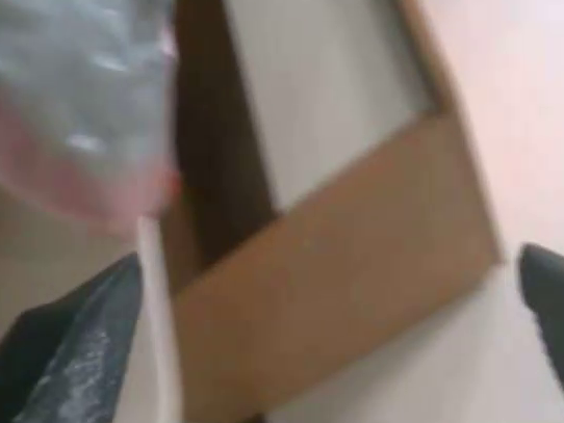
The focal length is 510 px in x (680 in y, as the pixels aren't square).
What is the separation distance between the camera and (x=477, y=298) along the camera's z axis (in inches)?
26.35

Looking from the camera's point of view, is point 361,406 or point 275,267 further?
point 361,406

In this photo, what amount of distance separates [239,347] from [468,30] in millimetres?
501

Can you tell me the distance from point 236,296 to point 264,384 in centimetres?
22.0

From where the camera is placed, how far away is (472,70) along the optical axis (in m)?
0.757

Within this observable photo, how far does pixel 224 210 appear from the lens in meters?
0.870

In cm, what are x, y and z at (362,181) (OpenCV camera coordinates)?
(7.0, -1.9, 44.2)

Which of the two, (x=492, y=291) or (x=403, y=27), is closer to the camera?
(x=403, y=27)

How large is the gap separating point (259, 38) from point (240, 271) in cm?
17.9

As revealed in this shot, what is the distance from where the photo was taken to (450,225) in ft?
1.764

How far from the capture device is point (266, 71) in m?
0.502

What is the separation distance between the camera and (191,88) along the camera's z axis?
0.849 m

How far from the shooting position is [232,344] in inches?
22.87

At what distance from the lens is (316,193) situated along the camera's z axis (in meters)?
0.437

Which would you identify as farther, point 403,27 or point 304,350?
point 304,350

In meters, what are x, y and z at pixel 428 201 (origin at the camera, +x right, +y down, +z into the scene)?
(0.142, -0.007, 0.491)

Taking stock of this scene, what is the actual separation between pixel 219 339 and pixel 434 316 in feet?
1.027

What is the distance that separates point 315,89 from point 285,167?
6.1cm

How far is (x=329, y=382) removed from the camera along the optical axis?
750 millimetres

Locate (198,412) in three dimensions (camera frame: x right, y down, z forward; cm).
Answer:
(-11.7, 21.0, 69.2)
